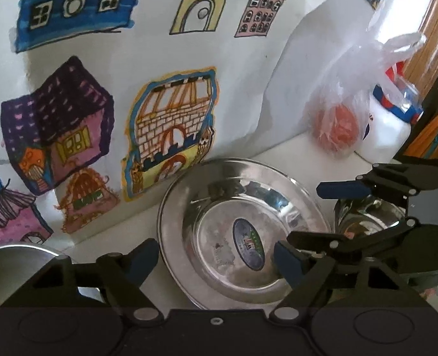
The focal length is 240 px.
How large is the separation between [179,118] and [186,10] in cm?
7.4

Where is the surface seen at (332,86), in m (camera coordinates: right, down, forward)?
(0.158, -0.130, 0.292)

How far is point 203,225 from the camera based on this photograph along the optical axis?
0.671 ft

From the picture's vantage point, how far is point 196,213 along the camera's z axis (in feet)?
0.660

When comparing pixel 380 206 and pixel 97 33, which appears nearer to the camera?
pixel 97 33

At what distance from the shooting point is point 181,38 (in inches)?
4.49

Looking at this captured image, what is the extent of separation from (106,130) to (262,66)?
0.443 feet

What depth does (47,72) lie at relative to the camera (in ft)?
0.245

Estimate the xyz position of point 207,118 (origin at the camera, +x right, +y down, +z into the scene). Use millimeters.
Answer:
(-9, -46, 180)

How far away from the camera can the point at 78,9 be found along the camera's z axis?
0.065 m

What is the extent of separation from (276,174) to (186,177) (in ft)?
0.314

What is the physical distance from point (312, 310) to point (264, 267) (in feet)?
0.465

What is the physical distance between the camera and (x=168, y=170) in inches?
7.33

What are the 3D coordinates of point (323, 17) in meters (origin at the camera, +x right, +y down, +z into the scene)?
(0.103, -0.160, 0.182)

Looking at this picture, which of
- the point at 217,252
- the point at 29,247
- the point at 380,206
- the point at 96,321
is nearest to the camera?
the point at 96,321

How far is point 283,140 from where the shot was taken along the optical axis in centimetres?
31.4

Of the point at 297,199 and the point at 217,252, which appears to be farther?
the point at 297,199

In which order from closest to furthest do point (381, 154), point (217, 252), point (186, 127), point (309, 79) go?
point (186, 127)
point (217, 252)
point (309, 79)
point (381, 154)

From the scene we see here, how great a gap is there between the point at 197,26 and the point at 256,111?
11.9cm

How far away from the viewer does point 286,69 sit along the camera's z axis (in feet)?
0.691

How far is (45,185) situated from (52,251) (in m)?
0.038

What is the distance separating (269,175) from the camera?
24.1 cm

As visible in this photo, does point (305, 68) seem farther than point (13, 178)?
Yes
